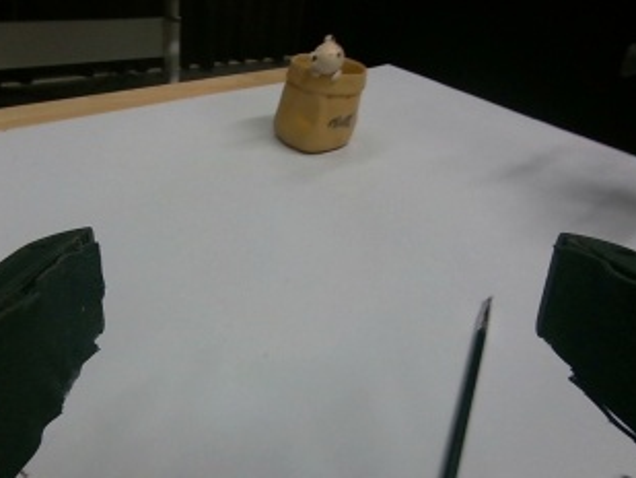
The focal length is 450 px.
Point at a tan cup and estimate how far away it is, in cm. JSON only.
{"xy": [315, 116], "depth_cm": 41.3}
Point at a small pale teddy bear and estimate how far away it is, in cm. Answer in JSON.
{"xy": [328, 56], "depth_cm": 37.8}
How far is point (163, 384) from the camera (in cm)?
21.0
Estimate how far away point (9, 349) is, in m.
0.062
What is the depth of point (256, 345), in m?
0.237
